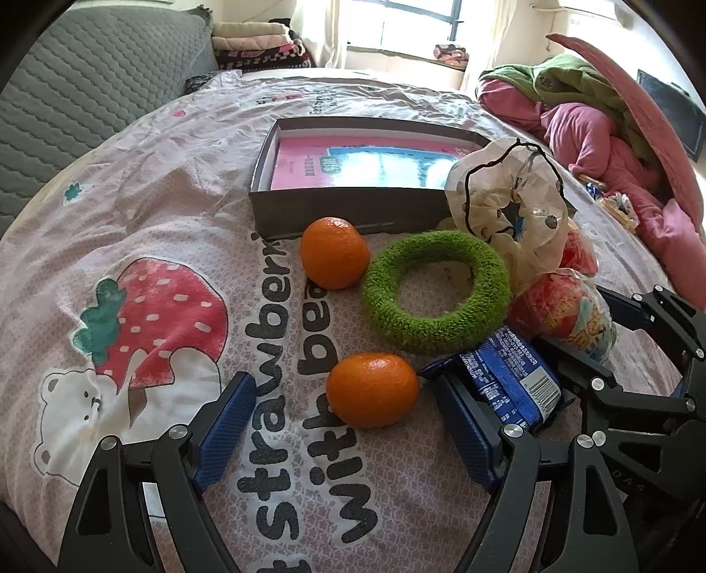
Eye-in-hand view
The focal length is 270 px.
Operator: Which is further into the scene, pixel (357,280) or pixel (294,387)?
Robot: Probably pixel (357,280).
Operator: Give me the range from the camera to pixel (218,195).
Robot: It's about 8.4 inches away.
Operator: How far do you reckon pixel (264,178) is from pixel (218,195)?
Robot: About 1.9 inches apart.
